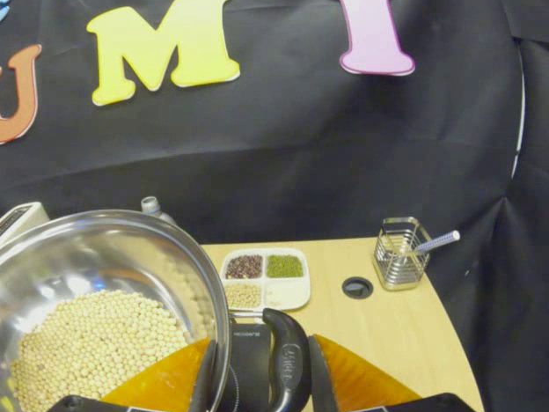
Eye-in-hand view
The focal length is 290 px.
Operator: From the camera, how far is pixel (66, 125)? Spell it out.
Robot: Fifty-six centimetres.
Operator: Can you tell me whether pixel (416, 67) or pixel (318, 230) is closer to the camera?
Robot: Pixel (416, 67).
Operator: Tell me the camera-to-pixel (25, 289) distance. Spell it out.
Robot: Eighteen centimetres.
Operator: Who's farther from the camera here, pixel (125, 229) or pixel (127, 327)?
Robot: Pixel (125, 229).
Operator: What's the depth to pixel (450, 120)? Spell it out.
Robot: Fifty-five centimetres.
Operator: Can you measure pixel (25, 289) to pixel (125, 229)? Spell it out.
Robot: Thirteen centimetres.
